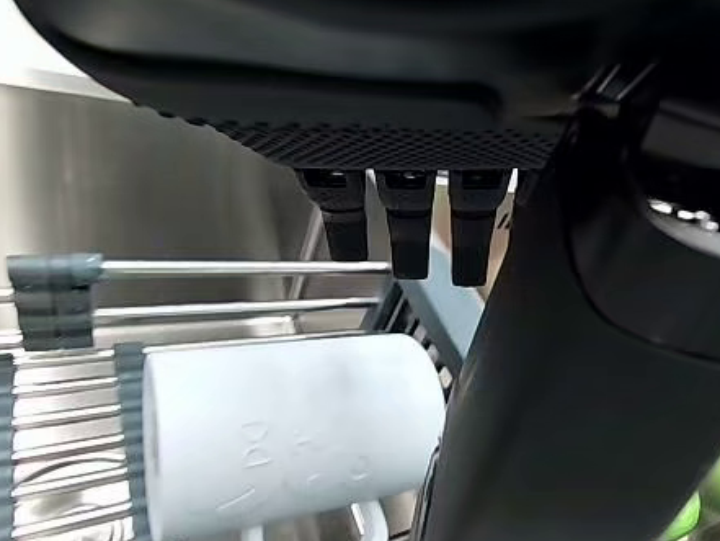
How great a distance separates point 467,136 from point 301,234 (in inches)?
14.45

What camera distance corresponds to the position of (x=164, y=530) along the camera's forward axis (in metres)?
0.191

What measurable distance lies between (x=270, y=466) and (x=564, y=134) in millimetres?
177

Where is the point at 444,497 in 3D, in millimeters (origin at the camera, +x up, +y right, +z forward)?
(-44, 17, 94)

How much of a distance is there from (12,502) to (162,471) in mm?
68

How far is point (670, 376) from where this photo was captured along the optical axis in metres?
0.057

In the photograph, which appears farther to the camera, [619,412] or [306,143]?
[306,143]

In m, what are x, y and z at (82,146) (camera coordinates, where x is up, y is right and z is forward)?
(0.079, -0.172, 0.349)

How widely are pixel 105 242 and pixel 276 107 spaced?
361 millimetres

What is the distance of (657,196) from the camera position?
0.058m

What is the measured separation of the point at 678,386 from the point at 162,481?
7.20 inches

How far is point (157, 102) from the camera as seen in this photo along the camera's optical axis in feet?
0.225

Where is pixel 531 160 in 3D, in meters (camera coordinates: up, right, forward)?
(0.019, 0.029, 0.080)

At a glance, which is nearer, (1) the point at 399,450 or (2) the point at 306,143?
(2) the point at 306,143

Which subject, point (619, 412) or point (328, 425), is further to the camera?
point (328, 425)

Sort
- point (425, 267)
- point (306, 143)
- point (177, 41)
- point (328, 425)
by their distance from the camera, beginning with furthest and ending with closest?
point (328, 425) > point (425, 267) > point (306, 143) > point (177, 41)

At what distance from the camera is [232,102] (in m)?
0.066

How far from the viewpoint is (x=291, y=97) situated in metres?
0.063

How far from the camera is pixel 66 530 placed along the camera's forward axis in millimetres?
213

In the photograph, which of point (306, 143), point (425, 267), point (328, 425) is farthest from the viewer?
point (328, 425)

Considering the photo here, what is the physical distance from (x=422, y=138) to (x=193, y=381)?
0.539 ft

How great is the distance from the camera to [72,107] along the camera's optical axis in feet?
1.096

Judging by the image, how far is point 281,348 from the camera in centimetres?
22.8
